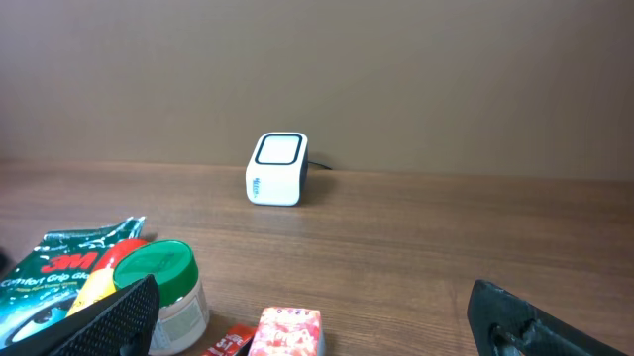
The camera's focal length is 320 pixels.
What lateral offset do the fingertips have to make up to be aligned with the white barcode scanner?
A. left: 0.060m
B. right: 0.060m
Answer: A.
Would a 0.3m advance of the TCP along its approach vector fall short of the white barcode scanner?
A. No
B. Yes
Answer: B.
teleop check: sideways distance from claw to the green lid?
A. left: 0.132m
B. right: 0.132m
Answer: A.
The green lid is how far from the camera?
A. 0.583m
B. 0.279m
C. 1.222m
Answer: B.
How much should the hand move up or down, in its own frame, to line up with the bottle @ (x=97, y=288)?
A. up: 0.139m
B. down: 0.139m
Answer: B.
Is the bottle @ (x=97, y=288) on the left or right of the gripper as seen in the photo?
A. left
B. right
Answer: A.
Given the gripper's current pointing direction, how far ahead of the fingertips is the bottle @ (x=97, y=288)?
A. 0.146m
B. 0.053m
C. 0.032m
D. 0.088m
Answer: A.
